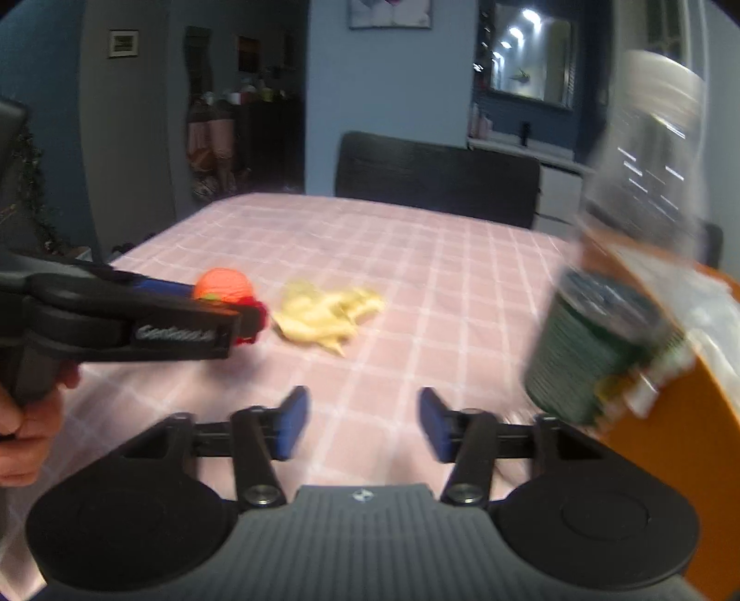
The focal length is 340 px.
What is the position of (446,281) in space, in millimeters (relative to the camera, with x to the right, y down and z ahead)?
(88, -34, 375)

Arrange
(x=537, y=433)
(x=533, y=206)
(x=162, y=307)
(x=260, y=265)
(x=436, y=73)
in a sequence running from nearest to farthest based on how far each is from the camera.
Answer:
(x=537, y=433) → (x=162, y=307) → (x=260, y=265) → (x=533, y=206) → (x=436, y=73)

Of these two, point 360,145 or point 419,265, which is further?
point 360,145

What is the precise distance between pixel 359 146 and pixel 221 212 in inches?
11.69

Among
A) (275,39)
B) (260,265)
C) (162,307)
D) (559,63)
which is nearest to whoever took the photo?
(162,307)

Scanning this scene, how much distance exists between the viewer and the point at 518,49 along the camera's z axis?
1637mm

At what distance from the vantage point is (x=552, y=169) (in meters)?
1.61

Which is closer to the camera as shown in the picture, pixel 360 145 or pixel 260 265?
pixel 260 265

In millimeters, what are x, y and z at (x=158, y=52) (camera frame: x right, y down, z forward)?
(-1490, -1861, 1602)

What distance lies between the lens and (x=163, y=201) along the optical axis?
2.23 metres

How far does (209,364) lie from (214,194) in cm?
277.7

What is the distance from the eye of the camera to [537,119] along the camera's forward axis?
1879mm

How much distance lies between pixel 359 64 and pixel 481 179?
1.46 m

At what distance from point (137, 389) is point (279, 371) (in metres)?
0.11

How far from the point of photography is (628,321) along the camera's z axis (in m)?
0.09

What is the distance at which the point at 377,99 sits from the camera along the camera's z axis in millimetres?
1616

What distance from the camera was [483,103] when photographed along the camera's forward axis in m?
1.92

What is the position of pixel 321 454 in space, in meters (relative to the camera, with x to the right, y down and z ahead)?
(-0.026, 0.082, 0.189)

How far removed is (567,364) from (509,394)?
129mm

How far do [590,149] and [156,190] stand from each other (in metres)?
2.98

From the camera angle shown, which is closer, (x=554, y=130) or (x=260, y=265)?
(x=260, y=265)

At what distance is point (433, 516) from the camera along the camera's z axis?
1.91 inches

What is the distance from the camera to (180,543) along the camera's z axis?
38mm
